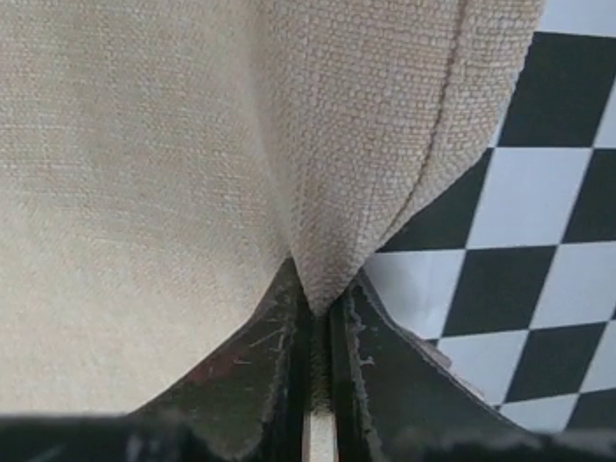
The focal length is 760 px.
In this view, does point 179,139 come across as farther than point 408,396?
Yes

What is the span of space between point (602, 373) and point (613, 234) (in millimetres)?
69

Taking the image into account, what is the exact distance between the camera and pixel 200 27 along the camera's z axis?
0.159 m

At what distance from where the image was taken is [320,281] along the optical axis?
0.392 feet

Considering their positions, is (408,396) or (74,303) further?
(74,303)

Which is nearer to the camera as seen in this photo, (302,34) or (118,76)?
(302,34)

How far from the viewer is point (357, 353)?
0.094m

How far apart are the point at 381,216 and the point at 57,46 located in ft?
0.297

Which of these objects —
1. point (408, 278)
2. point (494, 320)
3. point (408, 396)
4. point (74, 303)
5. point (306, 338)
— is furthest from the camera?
point (494, 320)

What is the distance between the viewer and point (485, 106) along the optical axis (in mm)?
112

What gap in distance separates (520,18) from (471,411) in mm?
56

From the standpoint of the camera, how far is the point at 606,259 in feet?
0.860

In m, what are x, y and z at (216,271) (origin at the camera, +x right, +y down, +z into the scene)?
(-0.023, 0.010, 0.200)

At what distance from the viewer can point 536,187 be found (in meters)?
0.234

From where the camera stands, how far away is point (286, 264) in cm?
13.4

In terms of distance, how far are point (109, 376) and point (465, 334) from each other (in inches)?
4.59

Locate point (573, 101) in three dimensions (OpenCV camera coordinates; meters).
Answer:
(0.079, -0.039, 0.220)

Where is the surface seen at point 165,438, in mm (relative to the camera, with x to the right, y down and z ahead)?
(-6, 9, 36)

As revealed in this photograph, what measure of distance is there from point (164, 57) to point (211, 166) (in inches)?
1.13

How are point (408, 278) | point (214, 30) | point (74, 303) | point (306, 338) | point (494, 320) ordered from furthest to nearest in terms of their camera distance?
point (494, 320) → point (408, 278) → point (74, 303) → point (214, 30) → point (306, 338)

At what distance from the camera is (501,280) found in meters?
0.252

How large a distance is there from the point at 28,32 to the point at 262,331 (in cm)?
9.9

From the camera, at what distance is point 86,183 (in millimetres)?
187
